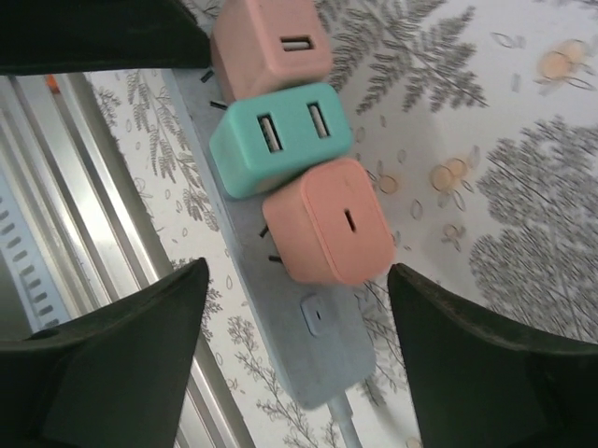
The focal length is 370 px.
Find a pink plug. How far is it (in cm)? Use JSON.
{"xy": [329, 221], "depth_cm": 11.9}
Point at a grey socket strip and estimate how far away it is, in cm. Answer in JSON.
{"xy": [323, 340], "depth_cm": 15.4}
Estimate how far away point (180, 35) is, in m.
0.140
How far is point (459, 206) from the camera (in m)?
0.165
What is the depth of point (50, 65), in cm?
12.0
